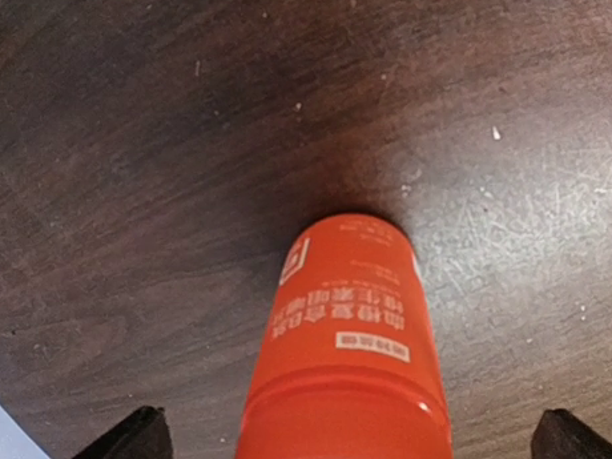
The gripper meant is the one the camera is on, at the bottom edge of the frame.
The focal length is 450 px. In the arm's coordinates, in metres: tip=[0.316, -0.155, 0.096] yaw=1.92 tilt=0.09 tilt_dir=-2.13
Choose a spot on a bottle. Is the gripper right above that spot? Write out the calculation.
Bottle: pixel (343, 382)
Where the gripper would land: (353, 440)
Gap right in the picture: about -0.002 m
Gap up in the picture: about 0.018 m
Picture right, in the arm's axes = (cos(yaw), sin(yaw)) = (cos(1.92), sin(1.92)) = (-0.342, 0.940)
Picture up, in the arm's axes = (-sin(yaw), cos(yaw)) = (-0.940, -0.342)
Move = gap right * picture right + gap up * picture up = -0.002 * (-0.342, 0.940) + 0.018 * (-0.940, -0.342) = (-0.016, -0.008) m
New position = tip + move = (0.316, -0.155) + (-0.016, -0.008) = (0.300, -0.163) m
Length of the move = sqrt((-0.016)^2 + (-0.008)^2) = 0.018 m
Lined up (within 0.02 m)? 0.018 < 0.02, so yes
